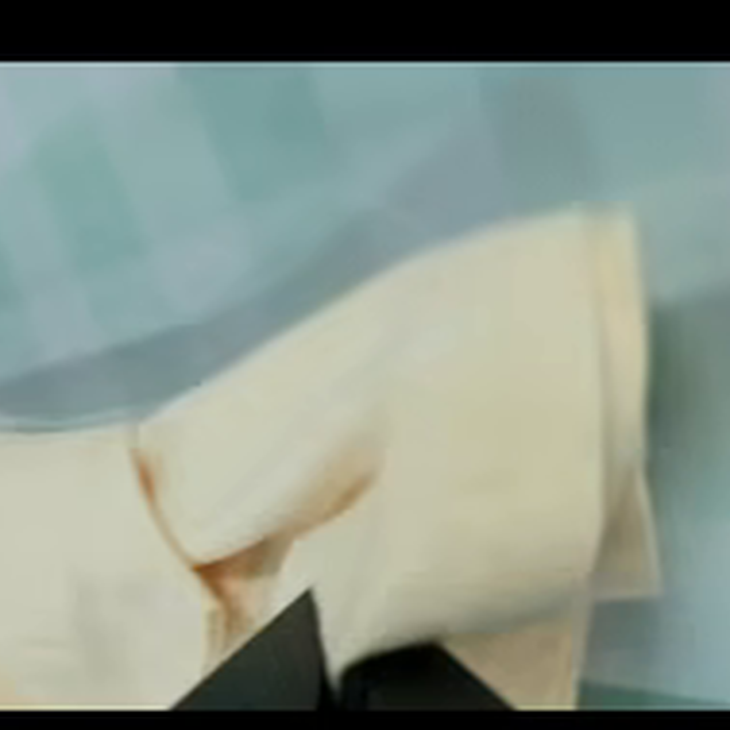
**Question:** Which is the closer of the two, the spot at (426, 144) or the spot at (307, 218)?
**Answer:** Going with the spot at (426, 144).

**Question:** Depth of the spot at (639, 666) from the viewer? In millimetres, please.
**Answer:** The spot at (639, 666) sits about 190 mm away.

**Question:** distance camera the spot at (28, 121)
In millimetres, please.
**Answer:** That's 263 mm.

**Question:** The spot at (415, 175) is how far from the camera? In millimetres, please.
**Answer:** Looks like 185 mm.

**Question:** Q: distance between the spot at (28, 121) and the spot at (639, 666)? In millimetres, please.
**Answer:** Somewhere around 221 mm.

